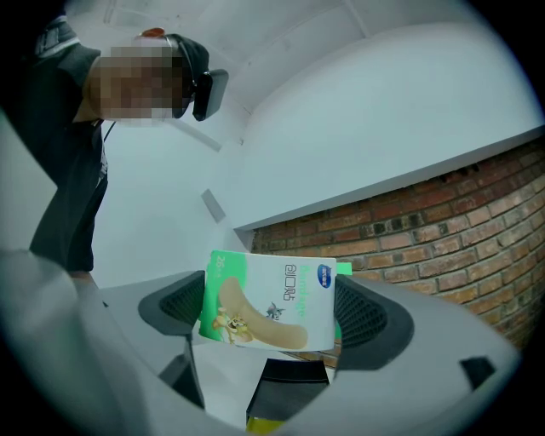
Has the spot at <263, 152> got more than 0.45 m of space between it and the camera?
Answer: Yes
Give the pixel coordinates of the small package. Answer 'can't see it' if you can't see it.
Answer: <268, 300>
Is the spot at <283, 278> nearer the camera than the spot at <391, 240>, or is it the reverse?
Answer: Looks like the spot at <283, 278>.
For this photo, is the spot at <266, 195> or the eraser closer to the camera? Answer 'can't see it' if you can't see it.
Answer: can't see it
